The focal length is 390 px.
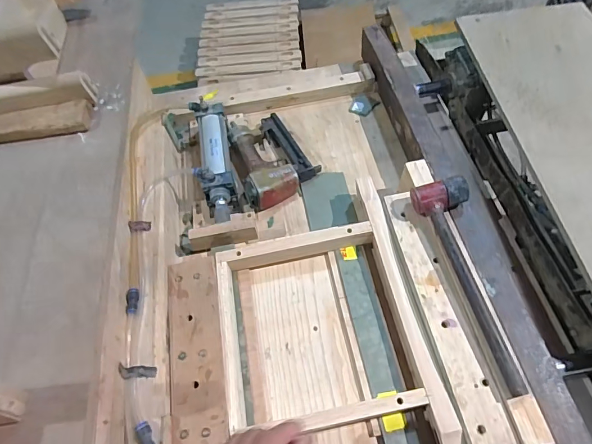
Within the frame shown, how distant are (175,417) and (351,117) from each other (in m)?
0.680

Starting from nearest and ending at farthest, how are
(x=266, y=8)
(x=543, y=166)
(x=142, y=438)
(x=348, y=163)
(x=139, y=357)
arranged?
(x=142, y=438) < (x=139, y=357) < (x=543, y=166) < (x=348, y=163) < (x=266, y=8)

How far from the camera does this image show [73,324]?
50.3 centimetres

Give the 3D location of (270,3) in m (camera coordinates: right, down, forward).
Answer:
(-0.130, -1.129, 1.998)

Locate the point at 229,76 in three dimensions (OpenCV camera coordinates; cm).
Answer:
(-30.8, -67.1, 178.1)

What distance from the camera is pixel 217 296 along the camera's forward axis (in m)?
0.619

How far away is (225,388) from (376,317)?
0.255 m

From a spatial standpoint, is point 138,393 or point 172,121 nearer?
point 138,393

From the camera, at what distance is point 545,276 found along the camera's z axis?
0.665 m

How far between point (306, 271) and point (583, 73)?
642 millimetres

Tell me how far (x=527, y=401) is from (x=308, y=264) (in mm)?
368

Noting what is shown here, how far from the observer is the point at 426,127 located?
74.4 cm

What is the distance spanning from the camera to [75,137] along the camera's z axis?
68.7cm

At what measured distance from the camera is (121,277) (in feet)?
1.948

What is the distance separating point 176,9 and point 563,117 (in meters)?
2.157

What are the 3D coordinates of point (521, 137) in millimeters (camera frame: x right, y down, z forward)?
(386, -145, 663)

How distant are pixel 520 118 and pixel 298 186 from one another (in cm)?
41.9

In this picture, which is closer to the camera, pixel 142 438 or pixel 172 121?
pixel 142 438

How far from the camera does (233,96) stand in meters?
0.893

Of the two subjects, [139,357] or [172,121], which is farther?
[172,121]

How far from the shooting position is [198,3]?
7.543 feet

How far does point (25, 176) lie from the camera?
64.7 cm

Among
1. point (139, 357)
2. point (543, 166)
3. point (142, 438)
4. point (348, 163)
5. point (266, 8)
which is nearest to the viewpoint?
point (142, 438)
